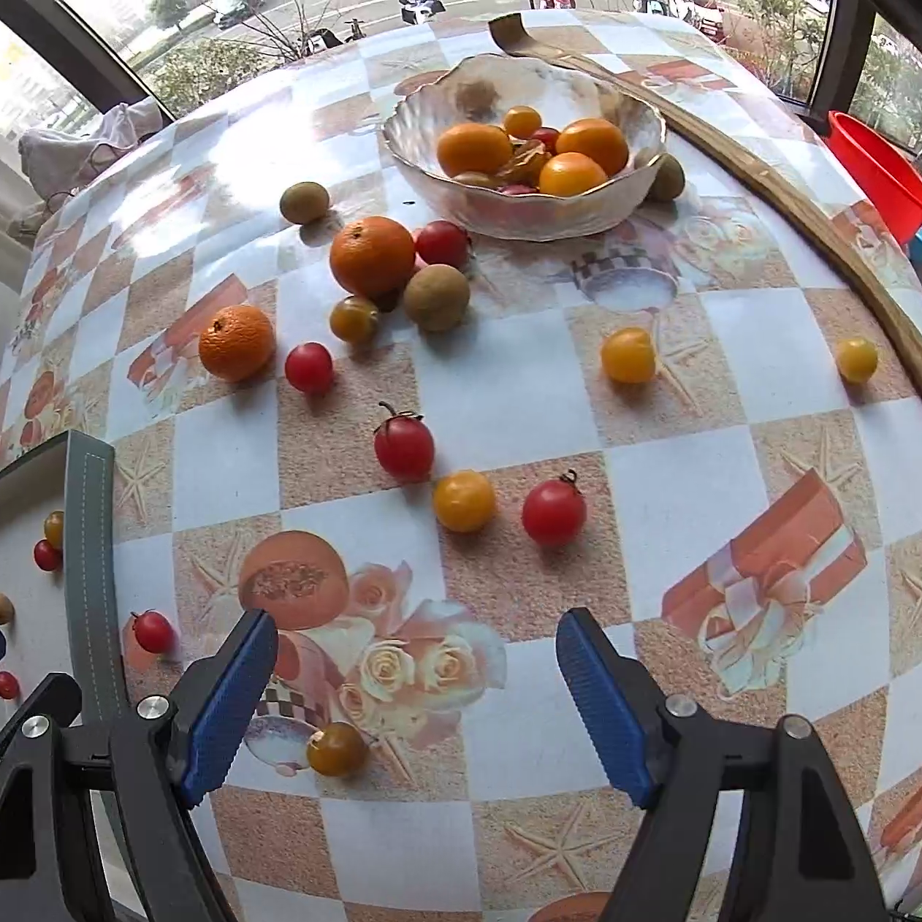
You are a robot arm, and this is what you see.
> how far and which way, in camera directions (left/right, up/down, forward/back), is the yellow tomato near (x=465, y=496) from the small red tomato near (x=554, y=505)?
left: 3cm, up: 0cm and forward: 1cm
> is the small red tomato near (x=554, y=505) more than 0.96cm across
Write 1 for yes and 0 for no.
1
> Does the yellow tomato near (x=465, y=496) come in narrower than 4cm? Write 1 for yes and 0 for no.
1
